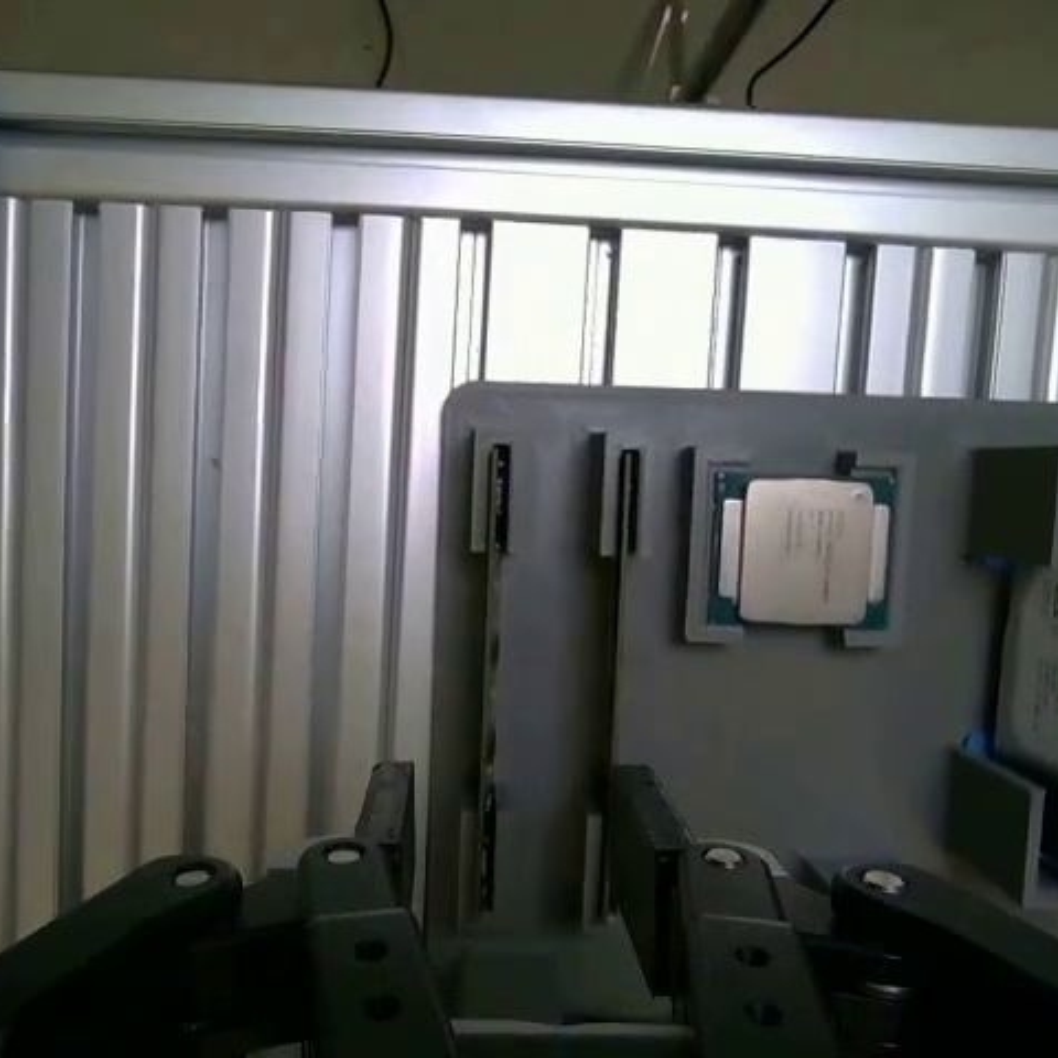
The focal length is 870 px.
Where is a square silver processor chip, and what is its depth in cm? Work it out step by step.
Pixel: (807, 527)
Edge pixels: (805, 479), (805, 624)
Size in pixels = 624 - 479 = 145 px
Physical size ≈ 4.2 cm
Depth = focal length · physical size / size in pixels = 870 · 4.2 / 145 = 25.2 cm
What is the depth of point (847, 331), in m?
0.269
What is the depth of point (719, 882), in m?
0.098
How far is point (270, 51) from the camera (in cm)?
108.9
